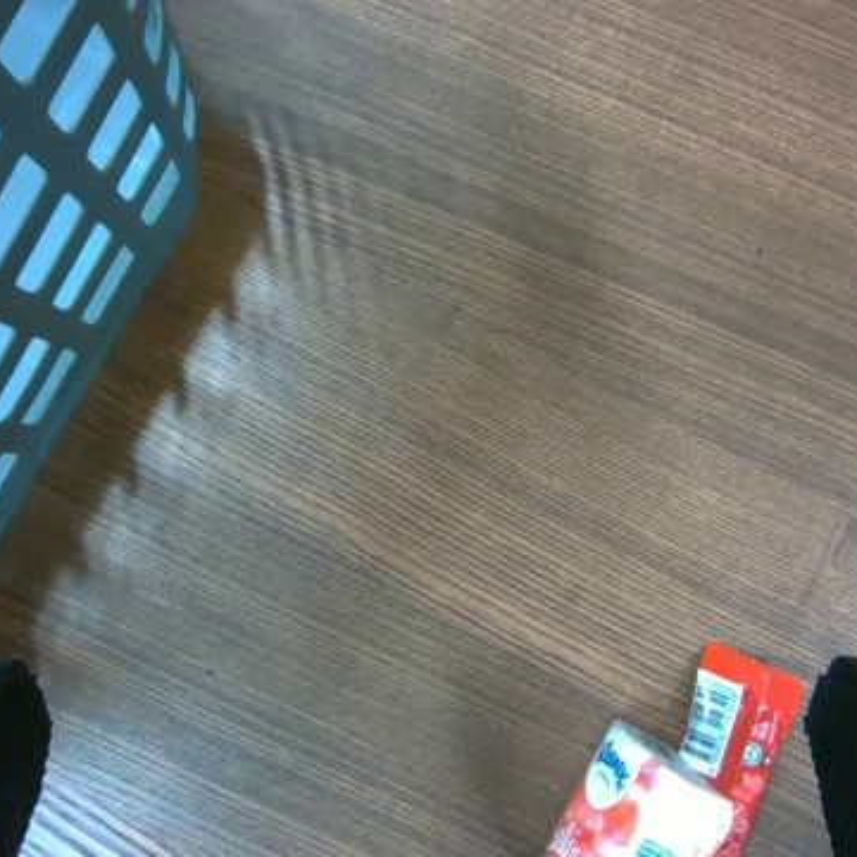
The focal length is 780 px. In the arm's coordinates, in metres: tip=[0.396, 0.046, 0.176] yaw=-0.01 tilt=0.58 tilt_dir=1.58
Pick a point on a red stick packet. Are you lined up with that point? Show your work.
Red stick packet: pixel (746, 705)
Where the gripper would land: (434, 588)
Gap right in the picture ≈ 0.109 m
Gap up in the picture ≈ -0.039 m
Picture right, in the arm's axes = (cos(yaw), sin(yaw)) = (cos(-0.01), sin(-0.01)) = (1.000, -0.010)
Picture up, in the arm's axes = (-sin(yaw), cos(yaw)) = (0.010, 1.000)
Move = gap right × picture right + gap up × picture up = 0.109 × (1.000, -0.010) + (-0.039) × (0.010, 1.000) = (0.109, -0.040) m
Target = tip + move = (0.396, 0.046) + (0.109, -0.040) = (0.505, 0.006) m
Length of the move = √(0.109² + (-0.040)²) = 0.116 m
Lined up (within 0.02 m)? 0.116 ≥ 0.02, so no
